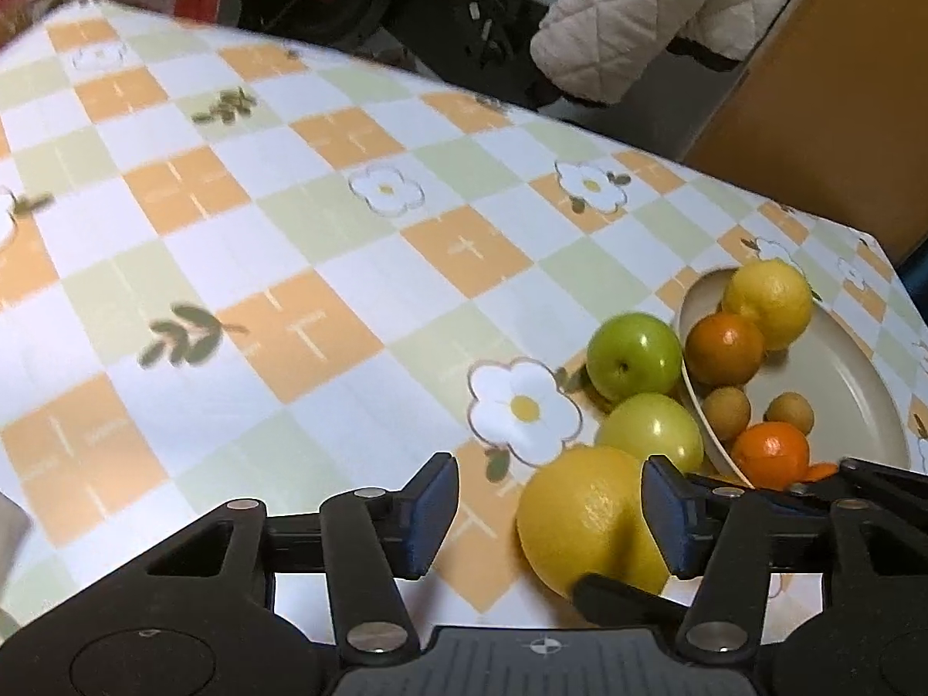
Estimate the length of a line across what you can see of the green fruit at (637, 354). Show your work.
Real span ≈ 4.5 cm
Endpoints: (586, 365), (680, 346)
Apparent span = √((680 - 586)² + (365 - 346)²) = 96 px
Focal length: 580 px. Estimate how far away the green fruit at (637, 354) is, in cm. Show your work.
Distance = focal length × real span / apparent span = 580 × 4.5 / 96 = 27.2 cm
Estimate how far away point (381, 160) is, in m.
0.328
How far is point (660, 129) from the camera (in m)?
1.242
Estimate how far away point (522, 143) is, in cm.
40.7
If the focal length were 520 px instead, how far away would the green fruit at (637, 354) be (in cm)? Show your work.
Distance = focal length × real span / apparent span = 520 × 4.5 / 96 = 24.4 cm
